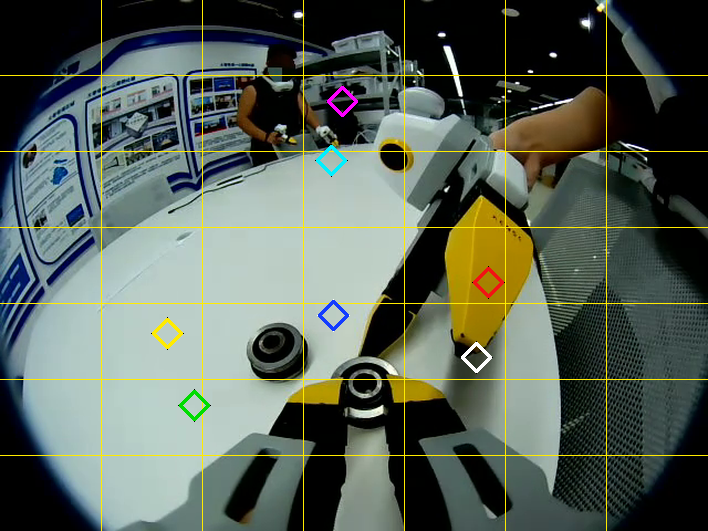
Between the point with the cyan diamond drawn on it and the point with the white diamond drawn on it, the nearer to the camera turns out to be the point with the white diamond drawn on it.
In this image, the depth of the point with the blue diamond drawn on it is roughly 19.1 cm.
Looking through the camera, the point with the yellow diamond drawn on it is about 17.4 cm away.
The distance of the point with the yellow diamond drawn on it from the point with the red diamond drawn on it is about 27.0 cm.
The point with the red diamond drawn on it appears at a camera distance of 7.6 cm.
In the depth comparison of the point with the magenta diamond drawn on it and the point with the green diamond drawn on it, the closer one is the point with the green diamond drawn on it.
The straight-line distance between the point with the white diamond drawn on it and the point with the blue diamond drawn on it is 11.7 cm.
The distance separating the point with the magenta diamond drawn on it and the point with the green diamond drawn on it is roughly 260.7 cm.
